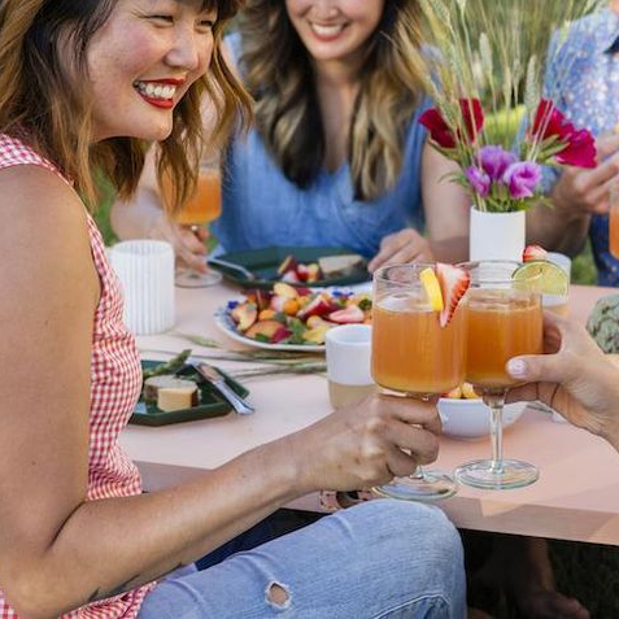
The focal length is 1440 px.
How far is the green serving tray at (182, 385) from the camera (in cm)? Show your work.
Endpoints: (129, 421), (249, 404)
Physical size ~ 19.6 cm
Apparent size = sqrt((249 - 129)**2 + (421 - 404)**2) = 121 px
Depth = focal length * physical size / apparent size = 1440 * 19.6 / 121 = 233.3 cm
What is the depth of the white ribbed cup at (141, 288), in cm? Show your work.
Endpoints: (141, 239), (141, 336)
Physical size ~ 18.4 cm
Apparent size = 336 - 239 = 97 px
Depth = focal length * physical size / apparent size = 1440 * 18.4 / 97 = 273.2 cm
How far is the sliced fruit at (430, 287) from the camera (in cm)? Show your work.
Endpoints: (425, 267), (440, 311)
Physical size ~ 6.3 cm
Apparent size = sqrt((440 - 425)**2 + (311 - 267)**2) = 46 px
Depth = focal length * physical size / apparent size = 1440 * 6.3 / 46 = 197.2 cm
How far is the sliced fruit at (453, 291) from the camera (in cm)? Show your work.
Endpoints: (441, 263), (446, 326)
Physical size ~ 8.4 cm
Apparent size = sqrt((446 - 441)**2 + (326 - 263)**2) = 63 px
Depth = focal length * physical size / apparent size = 1440 * 8.4 / 63 = 192.0 cm
